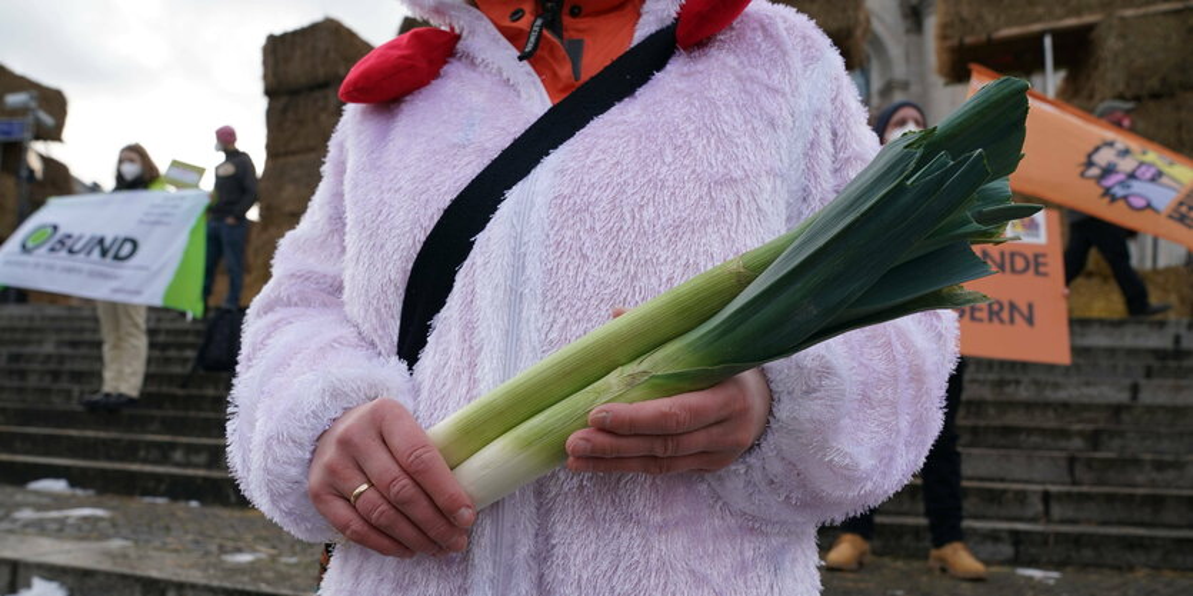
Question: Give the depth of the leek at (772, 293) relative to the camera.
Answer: around 93.0 centimetres

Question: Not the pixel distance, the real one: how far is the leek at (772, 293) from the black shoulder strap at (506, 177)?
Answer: around 25.3 centimetres

